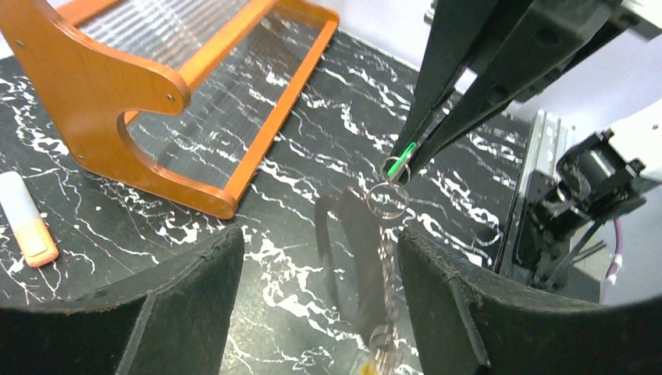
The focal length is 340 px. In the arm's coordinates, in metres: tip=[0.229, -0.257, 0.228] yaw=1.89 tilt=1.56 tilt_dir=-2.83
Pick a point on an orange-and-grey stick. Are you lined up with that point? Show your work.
Orange-and-grey stick: at (30, 233)
Spot straight below the gripper: (272, 350)
Offset right in the image ≈ -0.236 m
Offset up in the image ≈ 0.085 m
Image right, in the arm's axes = (cos(yaw), sin(yaw)) = (cos(1.89), sin(1.89)) = (-0.314, 0.949)
Image up, in the arm's axes = (-sin(yaw), cos(yaw)) = (-0.949, -0.314)
Move = offset right × image right + offset up × image up = -0.236 × (-0.314, 0.949) + 0.085 × (-0.949, -0.314) = (-0.007, -0.251) m
Target = tip + move = (0.229, -0.257) + (-0.007, -0.251) = (0.222, -0.508) m
Distance to move = √((-0.007)² + (-0.251)²) = 0.251 m
Lined up (within 0.02 m)? 0.251 ≥ 0.02, so no
